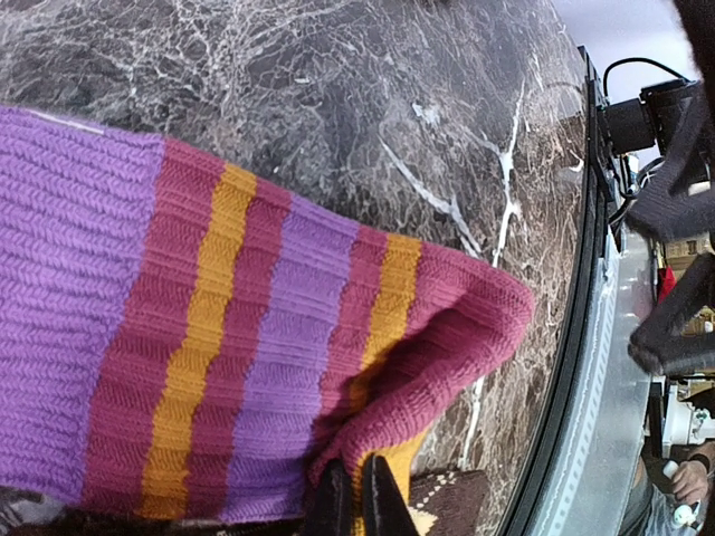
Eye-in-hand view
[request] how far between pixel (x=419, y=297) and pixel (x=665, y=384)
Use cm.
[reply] Somewhere around 82.2cm.
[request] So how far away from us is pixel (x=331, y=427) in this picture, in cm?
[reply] About 9.5cm.
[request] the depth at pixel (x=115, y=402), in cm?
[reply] Estimated at 6.4cm.
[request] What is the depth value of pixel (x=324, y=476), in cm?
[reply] About 7.6cm.
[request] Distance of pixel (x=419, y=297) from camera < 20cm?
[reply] Yep
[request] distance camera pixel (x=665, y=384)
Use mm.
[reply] 578mm, roughly.
